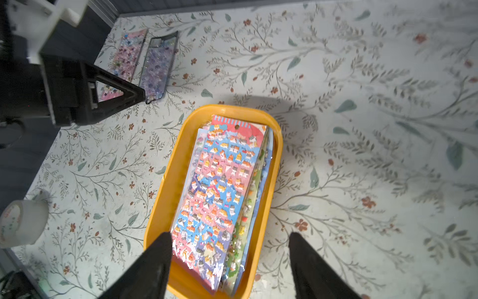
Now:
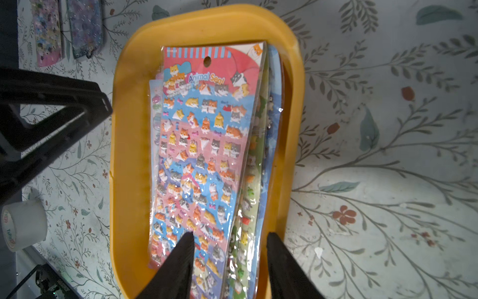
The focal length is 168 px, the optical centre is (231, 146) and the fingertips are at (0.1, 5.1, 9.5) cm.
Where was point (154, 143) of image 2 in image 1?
[192, 164]
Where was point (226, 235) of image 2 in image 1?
[233, 222]
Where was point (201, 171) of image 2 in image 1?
[223, 184]
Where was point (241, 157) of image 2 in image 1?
[249, 177]
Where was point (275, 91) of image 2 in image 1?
[269, 148]
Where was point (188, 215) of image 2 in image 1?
[207, 212]
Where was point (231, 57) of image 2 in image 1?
[250, 128]
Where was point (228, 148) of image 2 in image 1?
[242, 171]
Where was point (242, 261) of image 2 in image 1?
[239, 246]
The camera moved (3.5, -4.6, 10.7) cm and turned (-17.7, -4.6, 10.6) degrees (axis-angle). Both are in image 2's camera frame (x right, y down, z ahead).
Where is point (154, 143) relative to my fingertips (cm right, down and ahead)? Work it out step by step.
Same point in image 1: (192, 164)
Lens distortion: small
Corrected for the turn = (192, 164) rotated by (17.7, 4.6, -10.6) degrees = (205, 118)
Shift in x = 205 - 154 = 51 px
Pixels from centre = 205 - 231 = -26 px
Depth = (focal length * move right - pixels from centre * move ahead) / shift = (168 * 3.5 - (-26) * 10.7) / 51 = (588 - (-278.2)) / 51 = 866.2 / 51 = 17.0 cm
Right of the camera = (x - centre x) * depth / focal length = (154 - 231) * 17.0 / 168 = -7.8 cm
Down from the camera = (y - centre y) * depth / focal length = (143 - 146) * 17.0 / 168 = -0.3 cm
From the fingertips = (right, down, depth) - fingertips = (-7.8, -0.3, 17.0) - (0.1, 5.1, 9.5) = (-7.9, -5.4, 7.5) cm
Would closing now pinch that exact spot? no
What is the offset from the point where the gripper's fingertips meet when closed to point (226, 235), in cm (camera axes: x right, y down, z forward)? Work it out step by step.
Same point in image 1: (233, 222)
Lens distortion: small
Corrected for the turn = (233, 222) rotated by (17.7, 4.6, -10.6) degrees = (254, 163)
Shift in y = 163 - 235 = -72 px
Pixels from centre = 163 - 146 = 17 px
Depth = (focal length * move down - pixels from centre * move ahead) / shift = (168 * (-4.6) - 17 * 10.7) / (-72) = (-772.8 - 181.9) / (-72) = -954.7 / (-72) = 13.3 cm
Right of the camera ~ -0.4 cm
Down from the camera ~ 6.5 cm
From the fingertips = (right, down, depth) - fingertips = (-0.4, 6.5, 13.3) - (0.1, 5.1, 9.5) = (-0.5, 1.4, 3.8) cm
Would closing now pinch that exact spot? no
